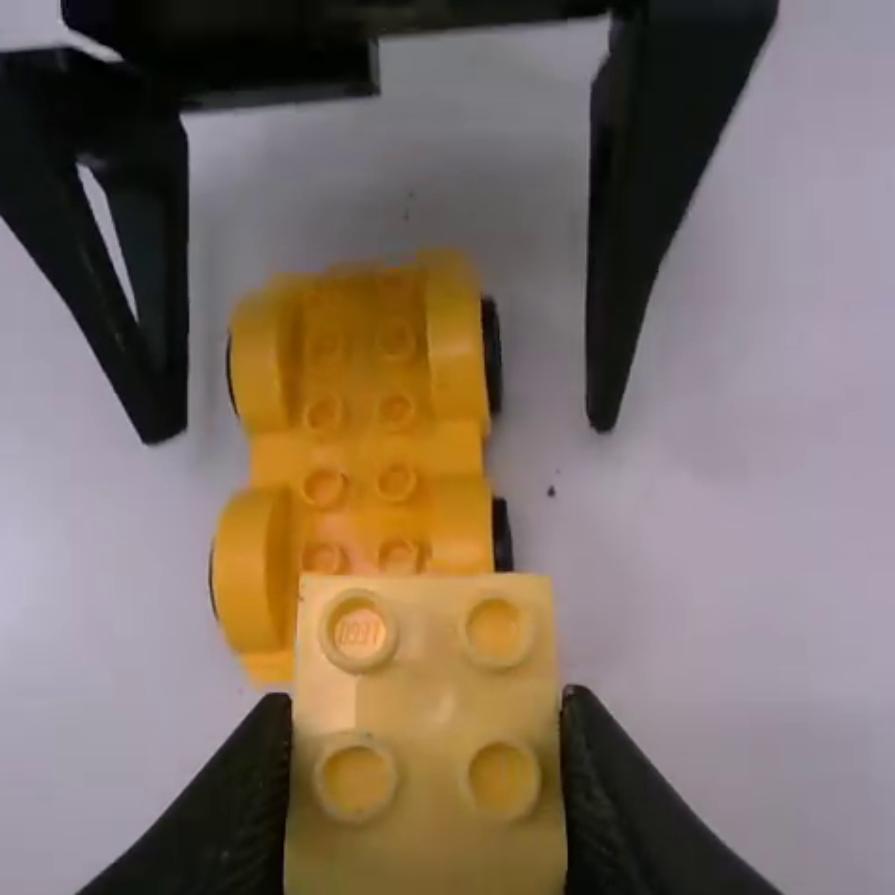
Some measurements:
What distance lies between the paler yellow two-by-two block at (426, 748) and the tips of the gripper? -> Estimated at 0.9cm.
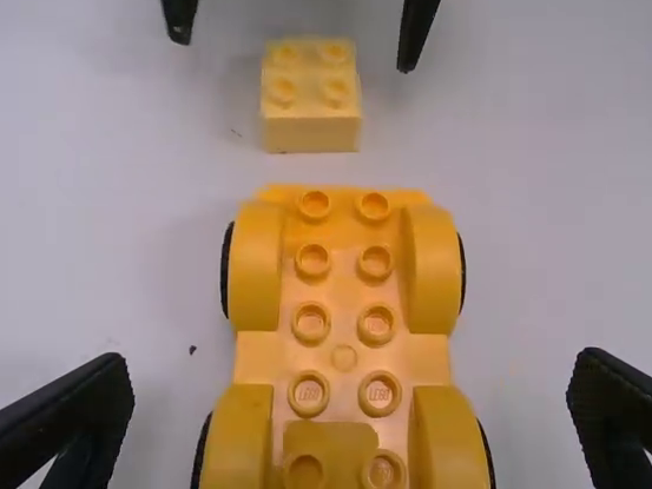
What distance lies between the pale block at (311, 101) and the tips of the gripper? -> Estimated at 8.8cm.
